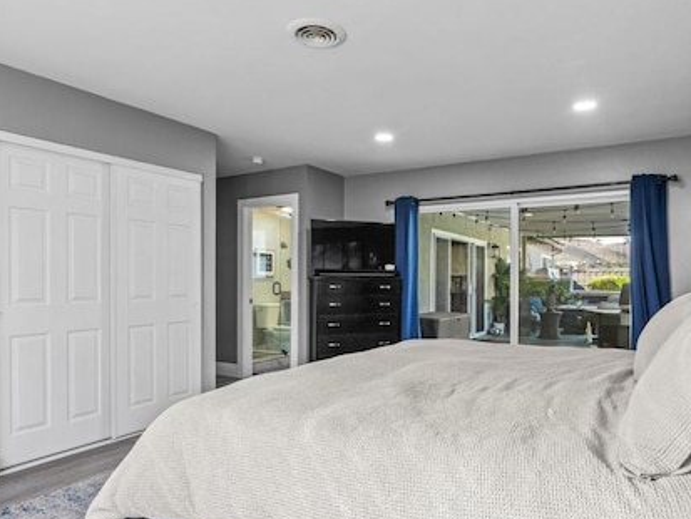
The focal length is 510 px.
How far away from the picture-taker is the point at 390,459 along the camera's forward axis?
3.83ft

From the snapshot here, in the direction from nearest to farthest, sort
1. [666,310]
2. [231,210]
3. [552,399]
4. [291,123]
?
1. [552,399]
2. [666,310]
3. [291,123]
4. [231,210]

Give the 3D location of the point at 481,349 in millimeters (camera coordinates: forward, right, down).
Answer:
(2741, 761, 501)

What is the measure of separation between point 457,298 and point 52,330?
3.96 metres

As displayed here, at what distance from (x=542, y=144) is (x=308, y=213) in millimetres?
2565

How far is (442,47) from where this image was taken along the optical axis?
278 cm

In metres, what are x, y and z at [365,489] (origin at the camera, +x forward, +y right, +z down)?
(1.14, 0.05, 0.53)

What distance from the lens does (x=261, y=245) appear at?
307 inches

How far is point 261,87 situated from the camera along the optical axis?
3495 millimetres

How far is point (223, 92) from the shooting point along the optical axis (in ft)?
11.8

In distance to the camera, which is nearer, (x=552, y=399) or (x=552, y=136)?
(x=552, y=399)

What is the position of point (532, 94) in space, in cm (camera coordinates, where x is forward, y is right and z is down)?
(338, 128, -112)

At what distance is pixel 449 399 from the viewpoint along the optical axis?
5.27ft

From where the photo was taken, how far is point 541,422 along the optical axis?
129 centimetres

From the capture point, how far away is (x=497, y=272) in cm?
536

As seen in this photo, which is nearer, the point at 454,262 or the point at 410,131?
the point at 410,131

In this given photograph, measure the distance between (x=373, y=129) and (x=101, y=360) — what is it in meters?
2.73

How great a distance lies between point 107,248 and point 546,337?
4075 millimetres

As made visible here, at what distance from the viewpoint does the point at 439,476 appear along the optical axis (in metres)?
1.08

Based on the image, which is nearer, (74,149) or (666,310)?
(666,310)

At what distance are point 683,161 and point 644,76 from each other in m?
1.62

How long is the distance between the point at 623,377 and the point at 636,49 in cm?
185

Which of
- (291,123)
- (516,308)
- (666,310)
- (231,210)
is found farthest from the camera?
(231,210)
